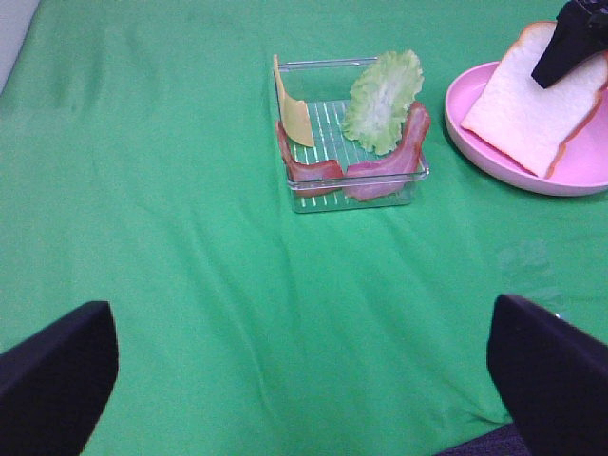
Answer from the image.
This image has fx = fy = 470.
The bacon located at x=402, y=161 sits 14.7 inches from the gripper's fingertips.
